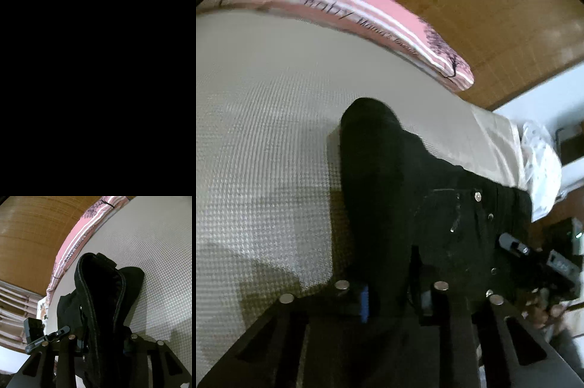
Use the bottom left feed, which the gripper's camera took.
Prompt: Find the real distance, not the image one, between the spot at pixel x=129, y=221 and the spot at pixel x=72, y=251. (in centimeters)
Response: 35.6

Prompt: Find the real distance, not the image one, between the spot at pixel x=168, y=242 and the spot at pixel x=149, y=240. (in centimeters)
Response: 3.7

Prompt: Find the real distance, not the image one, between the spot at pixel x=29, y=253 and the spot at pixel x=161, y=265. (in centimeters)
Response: 93.8

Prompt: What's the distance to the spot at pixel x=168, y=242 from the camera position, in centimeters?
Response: 9.1

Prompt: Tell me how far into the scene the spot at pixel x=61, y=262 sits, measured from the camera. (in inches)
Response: 20.8

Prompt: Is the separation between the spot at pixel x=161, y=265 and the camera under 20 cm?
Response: yes

